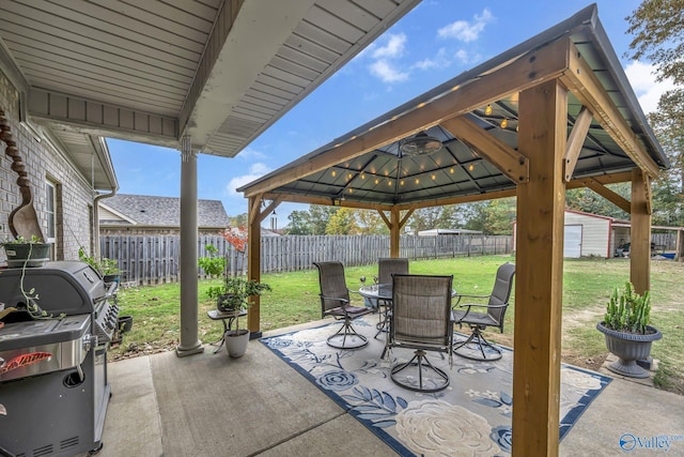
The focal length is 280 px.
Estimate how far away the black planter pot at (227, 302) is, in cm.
377.7
